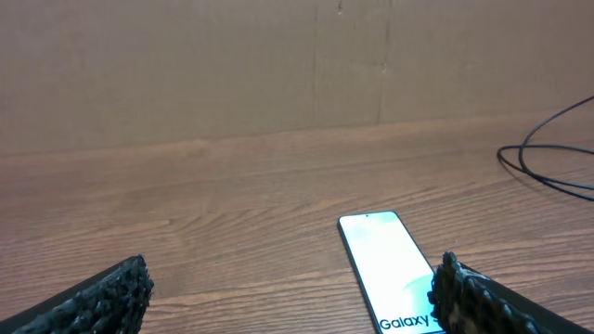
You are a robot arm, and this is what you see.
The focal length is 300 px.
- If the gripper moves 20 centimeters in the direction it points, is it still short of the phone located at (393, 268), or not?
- no
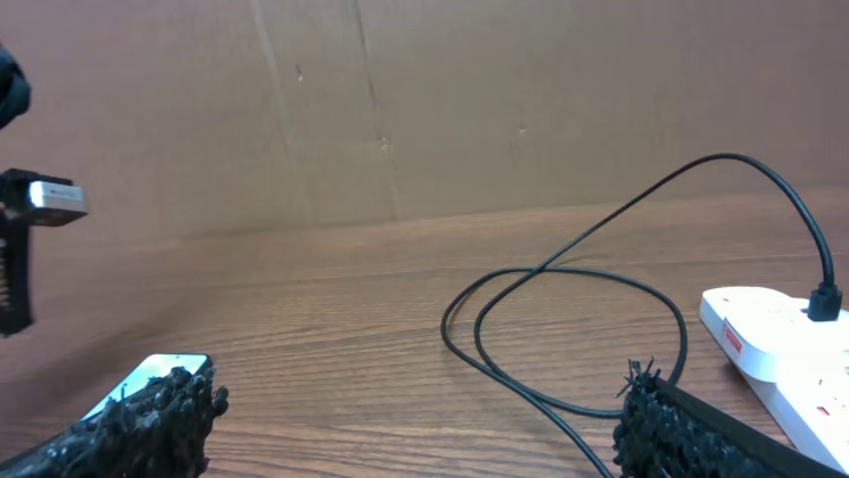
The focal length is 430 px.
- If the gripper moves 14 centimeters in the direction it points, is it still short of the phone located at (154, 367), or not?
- yes
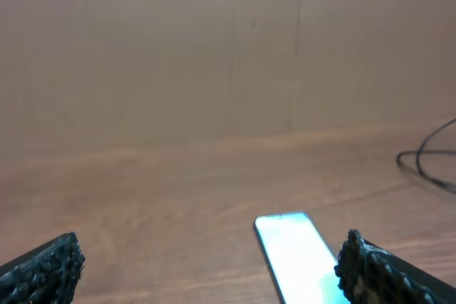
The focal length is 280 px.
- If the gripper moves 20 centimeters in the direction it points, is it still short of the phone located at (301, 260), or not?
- no
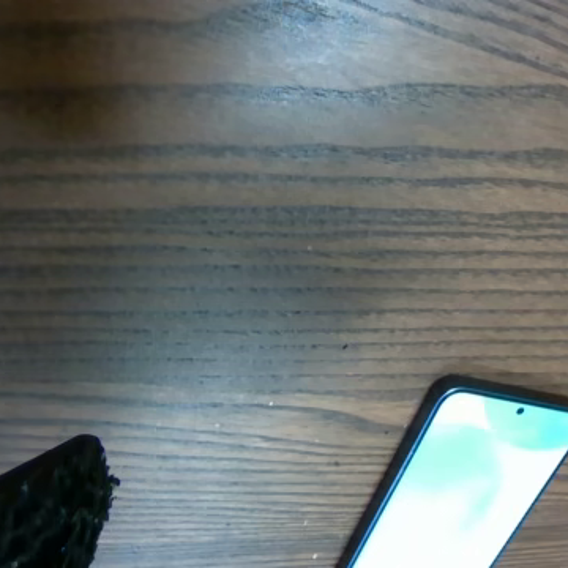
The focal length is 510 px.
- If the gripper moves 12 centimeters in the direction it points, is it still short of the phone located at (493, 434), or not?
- no
